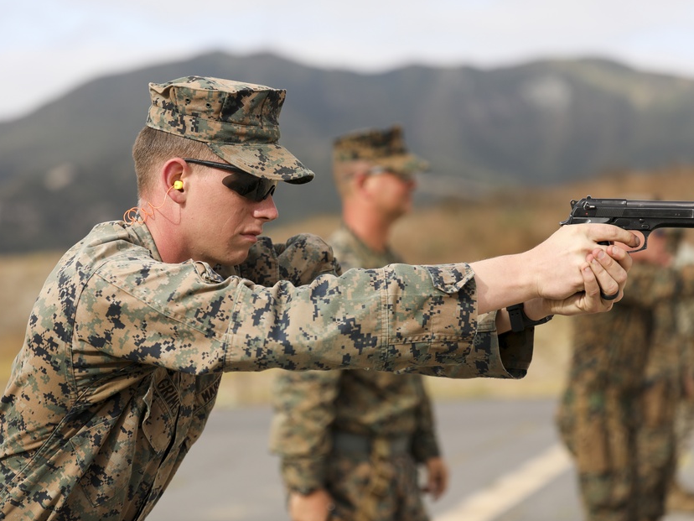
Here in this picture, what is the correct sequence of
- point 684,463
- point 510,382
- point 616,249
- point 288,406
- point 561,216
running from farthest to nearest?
1. point 561,216
2. point 510,382
3. point 684,463
4. point 288,406
5. point 616,249

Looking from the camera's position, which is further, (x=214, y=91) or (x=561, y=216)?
(x=561, y=216)

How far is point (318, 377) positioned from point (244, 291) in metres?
5.20

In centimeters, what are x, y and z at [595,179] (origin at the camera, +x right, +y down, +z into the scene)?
(880, -288, 7413)

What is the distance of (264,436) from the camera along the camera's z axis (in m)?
26.8

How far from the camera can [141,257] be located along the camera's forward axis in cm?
514

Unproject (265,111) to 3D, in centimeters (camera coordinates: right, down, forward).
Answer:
(-22, -40, 563)

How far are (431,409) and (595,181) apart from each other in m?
62.3

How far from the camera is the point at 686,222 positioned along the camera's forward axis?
565 centimetres

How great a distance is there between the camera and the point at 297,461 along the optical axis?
32.8 feet

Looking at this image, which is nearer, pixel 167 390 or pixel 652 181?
pixel 167 390

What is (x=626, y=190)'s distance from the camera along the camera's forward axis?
6463cm

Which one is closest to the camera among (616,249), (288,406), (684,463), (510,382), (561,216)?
(616,249)

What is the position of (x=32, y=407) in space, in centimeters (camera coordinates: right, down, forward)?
(-80, 37, 533)

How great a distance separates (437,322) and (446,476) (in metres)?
6.52

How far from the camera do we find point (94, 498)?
5.46 m

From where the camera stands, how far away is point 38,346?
17.0 feet

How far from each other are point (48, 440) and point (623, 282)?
1.52 m

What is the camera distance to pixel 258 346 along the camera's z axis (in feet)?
15.4

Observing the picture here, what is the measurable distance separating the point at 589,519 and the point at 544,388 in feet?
70.9

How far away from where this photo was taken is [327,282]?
15.9 ft

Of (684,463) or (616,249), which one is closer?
(616,249)

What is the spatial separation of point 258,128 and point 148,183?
0.37m
